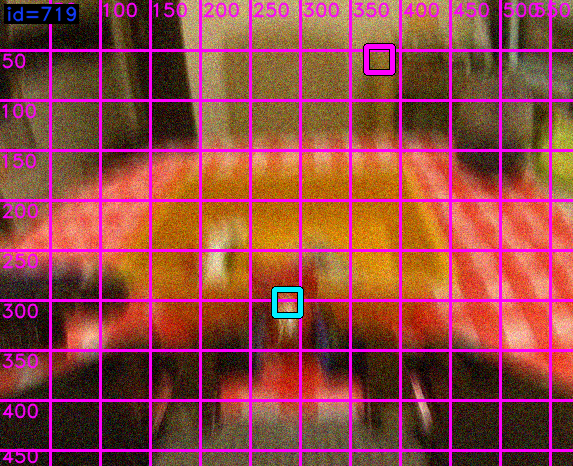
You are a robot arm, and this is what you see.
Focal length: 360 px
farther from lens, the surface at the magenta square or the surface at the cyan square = surface at the magenta square
